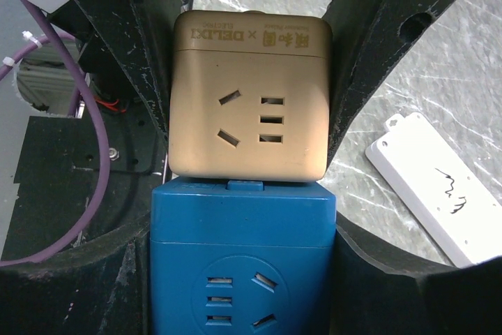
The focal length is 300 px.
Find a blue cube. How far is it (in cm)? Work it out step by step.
Position in the image: (240, 293)
Edges: (150, 256), (330, 256)
Size in the image = 330 − 150 = 180 px
Actual size ≈ 5.6 cm
Distance = focal length × actual size ÷ size in the image = 300 × 5.6 ÷ 180 = 9.3 cm
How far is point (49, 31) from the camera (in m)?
0.204
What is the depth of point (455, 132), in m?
0.388
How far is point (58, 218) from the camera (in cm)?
26.1
